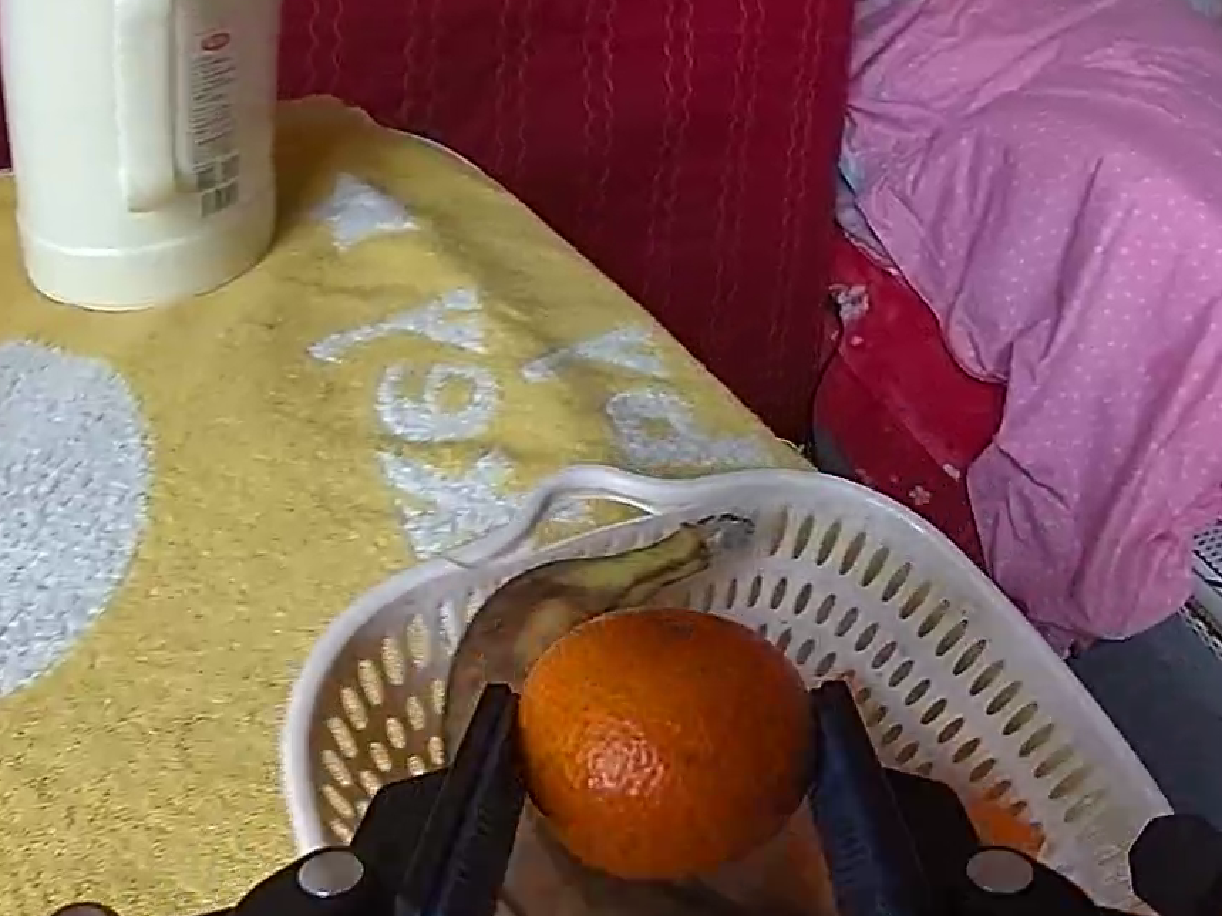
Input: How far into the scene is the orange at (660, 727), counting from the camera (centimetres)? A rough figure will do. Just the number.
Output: 10
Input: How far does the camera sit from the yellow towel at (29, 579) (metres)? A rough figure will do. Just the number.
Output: 0.21
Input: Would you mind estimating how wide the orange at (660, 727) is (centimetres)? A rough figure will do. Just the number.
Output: 4
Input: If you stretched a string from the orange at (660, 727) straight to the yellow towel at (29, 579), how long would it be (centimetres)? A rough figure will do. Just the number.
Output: 22
